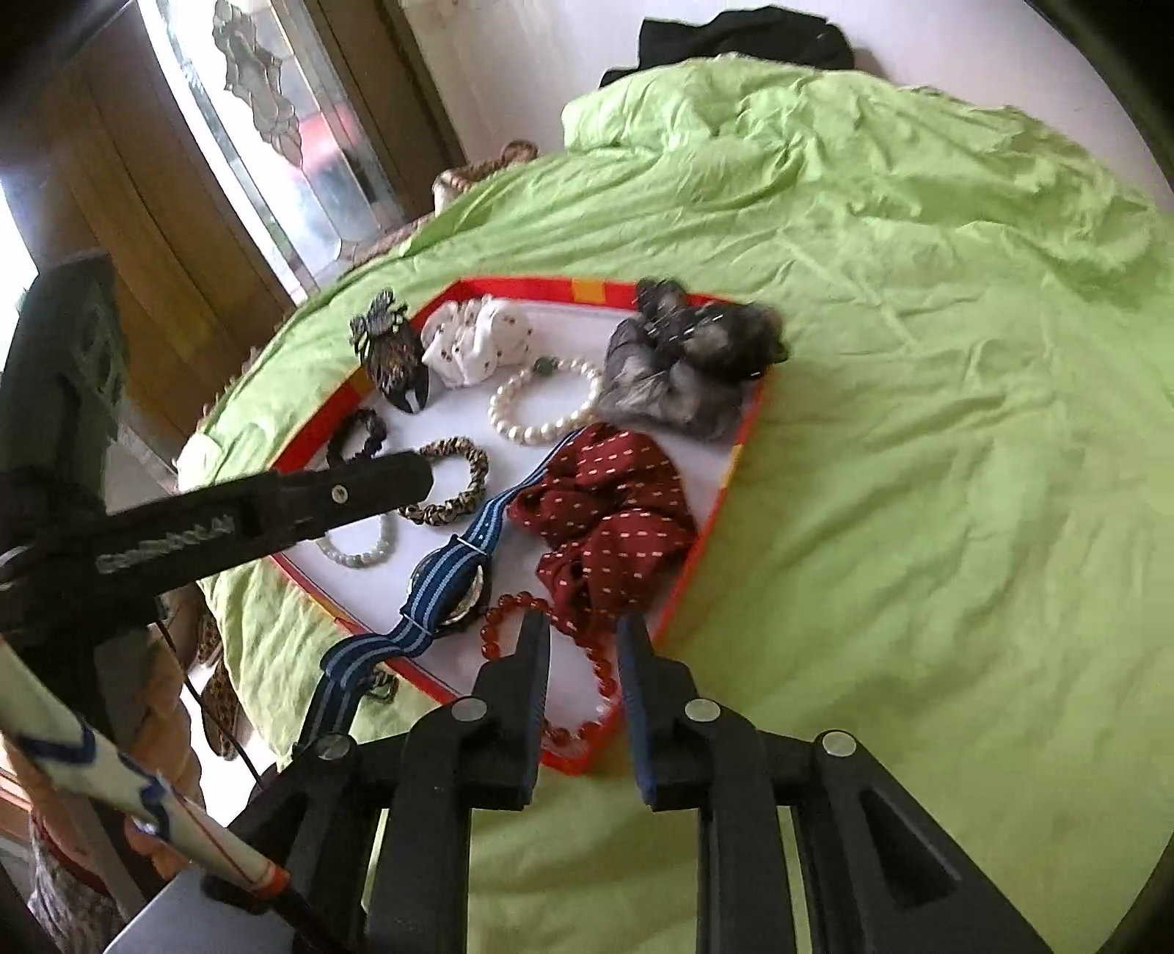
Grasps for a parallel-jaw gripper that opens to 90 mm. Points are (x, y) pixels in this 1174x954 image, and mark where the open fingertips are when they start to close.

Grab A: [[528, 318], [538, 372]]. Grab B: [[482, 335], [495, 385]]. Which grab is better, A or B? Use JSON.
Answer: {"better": "B", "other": "slips"}

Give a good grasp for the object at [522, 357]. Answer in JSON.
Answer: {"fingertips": [[426, 382], [544, 330]]}

